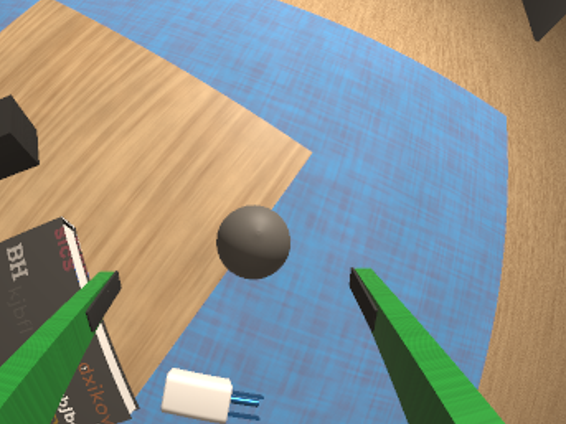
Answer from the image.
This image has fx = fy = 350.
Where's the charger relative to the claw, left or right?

Left

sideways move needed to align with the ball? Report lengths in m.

0.008 m to the right

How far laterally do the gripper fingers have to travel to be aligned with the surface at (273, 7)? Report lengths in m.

0.028 m to the right

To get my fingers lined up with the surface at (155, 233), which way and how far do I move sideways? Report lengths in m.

0.054 m to the left

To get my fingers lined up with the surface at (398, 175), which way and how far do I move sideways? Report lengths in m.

0.121 m to the right

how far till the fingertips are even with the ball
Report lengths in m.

Around 0.042 m

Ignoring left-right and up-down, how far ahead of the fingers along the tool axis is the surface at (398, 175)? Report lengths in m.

Around 0.126 m

